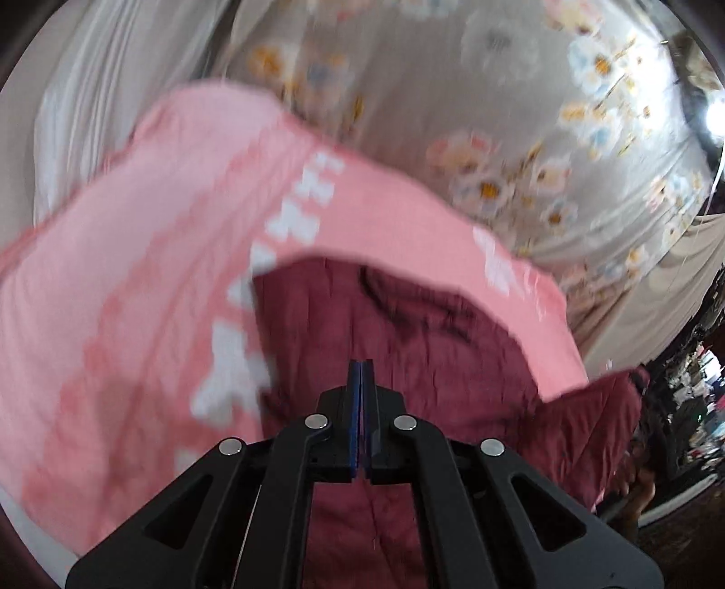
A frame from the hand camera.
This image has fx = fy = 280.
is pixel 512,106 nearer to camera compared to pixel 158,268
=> Nope
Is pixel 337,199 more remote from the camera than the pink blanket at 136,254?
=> Yep
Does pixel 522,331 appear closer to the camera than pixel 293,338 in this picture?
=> Nope
